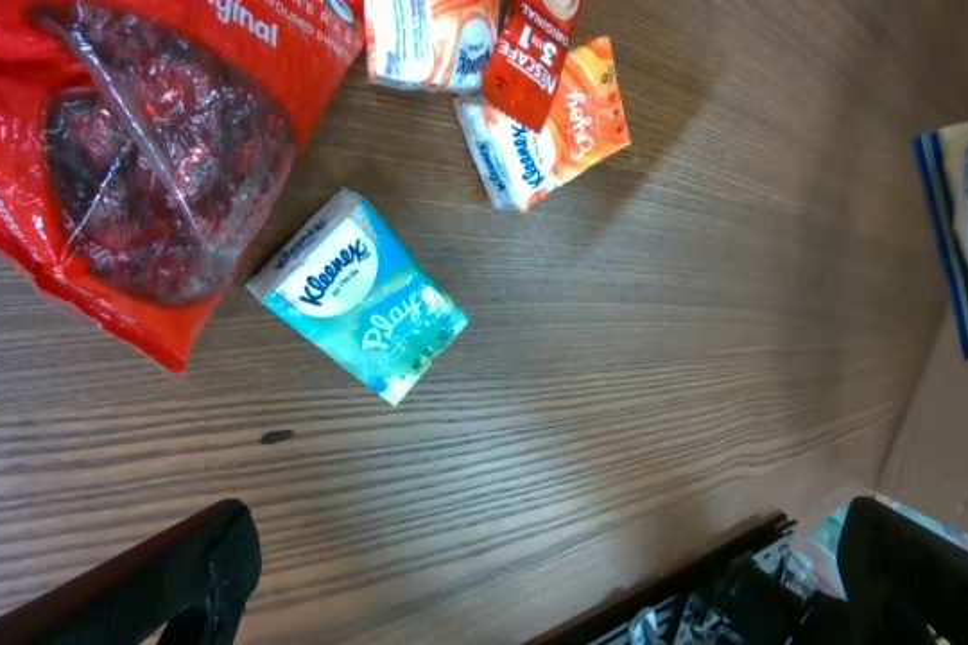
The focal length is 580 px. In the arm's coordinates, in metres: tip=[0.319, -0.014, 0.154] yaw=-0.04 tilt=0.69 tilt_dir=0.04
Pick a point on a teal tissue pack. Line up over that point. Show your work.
Teal tissue pack: pixel (343, 285)
Where the gripper would land: (280, 291)
Offset right in the picture ≈ 0.020 m
Offset up in the picture ≈ -0.002 m
Picture right, in the arm's axes = (cos(yaw), sin(yaw)) = (cos(-0.04), sin(-0.04)) = (0.999, -0.040)
Picture up, in the arm's axes = (-sin(yaw), cos(yaw)) = (0.040, 0.999)
Move = offset right × picture right + offset up × picture up = 0.020 × (0.999, -0.040) + (-0.002) × (0.040, 0.999) = (0.020, -0.003) m
Target = tip + move = (0.319, -0.014) + (0.020, -0.003) = (0.339, -0.017) m
Length of the move = √(0.020² + (-0.003)²) = 0.02022 m
Lined up to begin with (within 0.02 m)? 0.02022 ≥ 0.02, so no
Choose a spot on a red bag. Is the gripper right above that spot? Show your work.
Red bag: pixel (151, 99)
Where the gripper would land: (280, 291)
Offset right in the picture ≈ -0.029 m
Offset up in the picture ≈ 0.063 m
Picture right, in the arm's axes = (cos(yaw), sin(yaw)) = (cos(-0.04), sin(-0.04)) = (0.999, -0.040)
Picture up, in the arm's axes = (-sin(yaw), cos(yaw)) = (0.040, 0.999)
Move = offset right × picture right + offset up × picture up = -0.029 × (0.999, -0.040) + 0.063 × (0.040, 0.999) = (-0.026, 0.064) m
Target = tip + move = (0.319, -0.014) + (-0.026, 0.064) = (0.293, 0.050) m
Length of the move = √((-0.026)² + 0.064²) = 0.069 m
Lined up (within 0.02 m)? 0.069 ≥ 0.02, so no
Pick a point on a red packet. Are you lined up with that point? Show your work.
Red packet: pixel (522, 72)
Where the gripper would land: (280, 291)
Offset right in the picture ≈ 0.099 m
Offset up in the picture ≈ 0.070 m
Picture right, in the arm's axes = (cos(yaw), sin(yaw)) = (cos(-0.04), sin(-0.04)) = (0.999, -0.040)
Picture up, in the arm's axes = (-sin(yaw), cos(yaw)) = (0.040, 0.999)
Move = offset right × picture right + offset up × picture up = 0.099 × (0.999, -0.040) + 0.070 × (0.040, 0.999) = (0.102, 0.066) m
Target = tip + move = (0.319, -0.014) + (0.102, 0.066) = (0.421, 0.052) m
Length of the move = √(0.102² + 0.066²) = 0.121 m
Lined up (within 0.02 m)? 0.121 ≥ 0.02, so no
